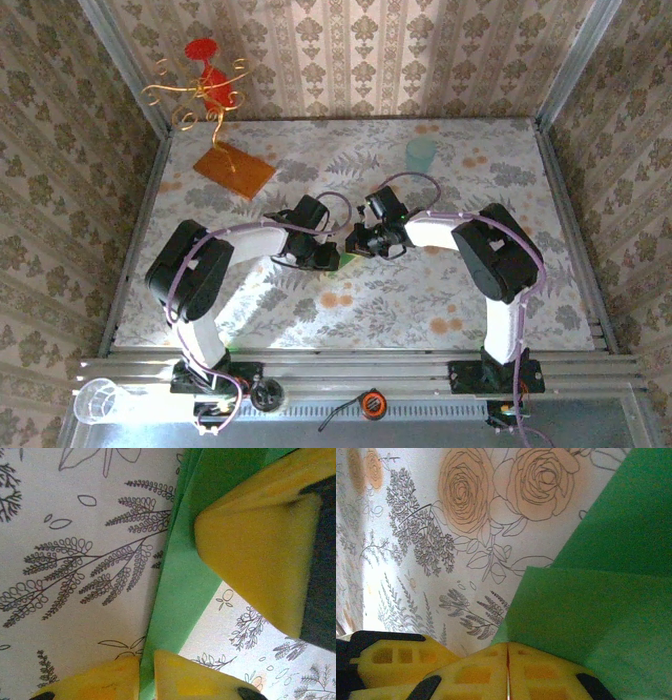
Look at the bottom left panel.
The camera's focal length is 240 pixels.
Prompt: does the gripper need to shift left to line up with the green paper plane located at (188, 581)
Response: No

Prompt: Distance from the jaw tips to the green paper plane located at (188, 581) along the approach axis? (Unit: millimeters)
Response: 11 mm

